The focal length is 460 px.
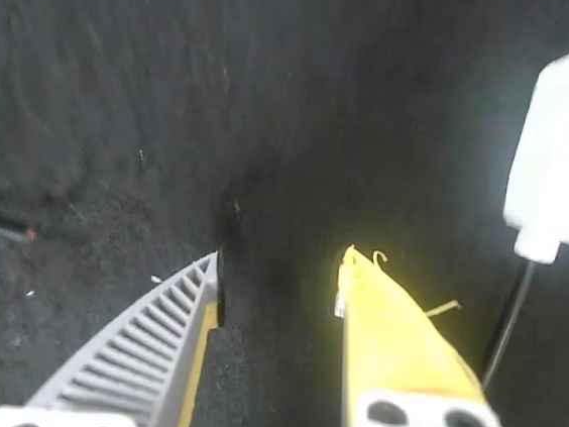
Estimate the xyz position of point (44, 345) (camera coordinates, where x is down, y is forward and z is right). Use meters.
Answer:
(0.039, 0.136, -0.071)

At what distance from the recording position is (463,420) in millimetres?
75

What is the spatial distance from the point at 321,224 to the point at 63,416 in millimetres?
90

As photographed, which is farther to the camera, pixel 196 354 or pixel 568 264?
pixel 568 264

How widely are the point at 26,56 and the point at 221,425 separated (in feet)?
0.411

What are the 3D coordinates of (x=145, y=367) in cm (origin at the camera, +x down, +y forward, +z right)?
(2.9, 8.7, -2.6)

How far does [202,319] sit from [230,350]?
39 millimetres

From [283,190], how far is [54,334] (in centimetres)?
8.1

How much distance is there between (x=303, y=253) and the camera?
0.469ft

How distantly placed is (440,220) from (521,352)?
5.0 cm

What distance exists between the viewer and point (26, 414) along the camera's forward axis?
71mm

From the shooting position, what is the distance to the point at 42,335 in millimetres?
136

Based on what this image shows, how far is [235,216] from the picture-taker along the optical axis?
14.0 cm

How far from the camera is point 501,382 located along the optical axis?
5.92 inches

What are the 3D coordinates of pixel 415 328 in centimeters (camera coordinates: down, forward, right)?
(2.3, 9.4, 2.6)

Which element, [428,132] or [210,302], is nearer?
[210,302]

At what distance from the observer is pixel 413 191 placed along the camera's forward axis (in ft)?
0.477

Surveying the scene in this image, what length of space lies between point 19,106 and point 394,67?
0.113m

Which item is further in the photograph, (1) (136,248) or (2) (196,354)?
(1) (136,248)

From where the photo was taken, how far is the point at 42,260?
5.30 inches

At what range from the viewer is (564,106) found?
0.126 meters
